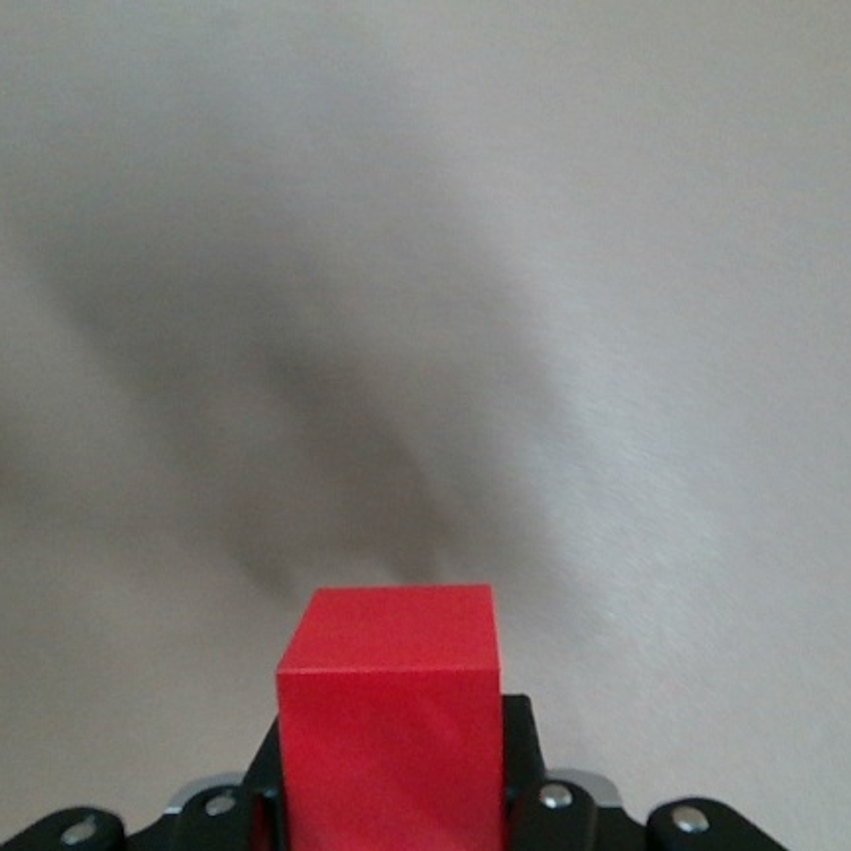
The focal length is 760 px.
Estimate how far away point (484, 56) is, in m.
0.20
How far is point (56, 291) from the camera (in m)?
0.21
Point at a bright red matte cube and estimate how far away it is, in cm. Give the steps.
Location: (388, 673)
Edge pixels: (280, 725), (502, 721)
Span in pixels = sqrt((502 - 280)**2 + (725 - 721)**2) = 222 px
Physical span ~ 3.7 cm
Depth = focal length * physical span / span in pixels = 760 * 3.7 / 222 = 12.7 cm
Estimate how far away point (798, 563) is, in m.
0.22
